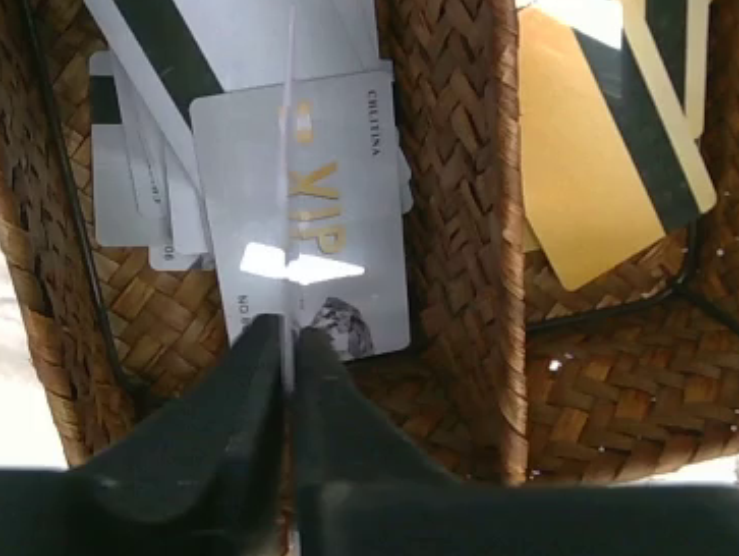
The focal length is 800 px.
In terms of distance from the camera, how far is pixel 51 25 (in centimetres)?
19.3

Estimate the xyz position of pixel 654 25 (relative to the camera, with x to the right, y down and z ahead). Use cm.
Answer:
(7.9, -7.0, 22.4)

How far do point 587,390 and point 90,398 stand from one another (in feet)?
0.439

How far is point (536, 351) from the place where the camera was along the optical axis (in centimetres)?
24.7

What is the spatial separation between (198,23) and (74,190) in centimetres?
5.6

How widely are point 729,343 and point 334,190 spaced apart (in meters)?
0.124

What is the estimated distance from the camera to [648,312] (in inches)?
10.42

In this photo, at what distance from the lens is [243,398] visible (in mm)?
102

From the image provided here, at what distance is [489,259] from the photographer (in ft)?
0.578

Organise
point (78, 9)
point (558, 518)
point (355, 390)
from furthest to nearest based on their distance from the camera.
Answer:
1. point (78, 9)
2. point (355, 390)
3. point (558, 518)

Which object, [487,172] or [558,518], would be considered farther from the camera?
[487,172]

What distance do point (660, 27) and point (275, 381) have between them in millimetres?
167

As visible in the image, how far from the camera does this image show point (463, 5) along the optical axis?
16.0cm

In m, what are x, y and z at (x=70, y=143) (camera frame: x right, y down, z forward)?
(-0.079, -0.036, 0.205)

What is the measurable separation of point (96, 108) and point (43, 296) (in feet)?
0.246

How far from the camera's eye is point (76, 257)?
0.676 ft

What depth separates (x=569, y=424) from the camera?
215 mm

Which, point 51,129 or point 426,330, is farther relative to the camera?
point 426,330

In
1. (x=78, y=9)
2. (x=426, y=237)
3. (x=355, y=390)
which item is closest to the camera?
(x=355, y=390)

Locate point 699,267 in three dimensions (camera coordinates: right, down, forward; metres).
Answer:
(0.106, -0.003, 0.262)

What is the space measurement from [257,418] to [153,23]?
129mm

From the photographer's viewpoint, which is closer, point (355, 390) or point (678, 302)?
point (355, 390)

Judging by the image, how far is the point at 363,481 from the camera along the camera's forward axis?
0.257ft
